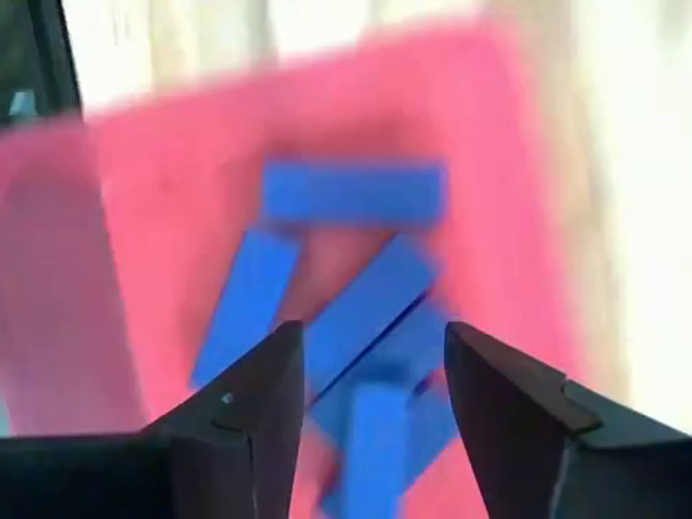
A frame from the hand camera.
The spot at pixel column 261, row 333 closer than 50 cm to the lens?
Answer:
Yep
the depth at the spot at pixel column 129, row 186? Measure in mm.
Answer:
That's 213 mm.
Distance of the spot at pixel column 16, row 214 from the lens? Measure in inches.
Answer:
About 6.7 in from the camera.
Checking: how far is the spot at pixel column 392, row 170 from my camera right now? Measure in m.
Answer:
It's 0.180 m away.
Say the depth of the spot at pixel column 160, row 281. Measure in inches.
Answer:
That's 8.5 in.
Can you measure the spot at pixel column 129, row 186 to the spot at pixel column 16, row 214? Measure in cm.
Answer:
Around 5.0 cm, point to point.
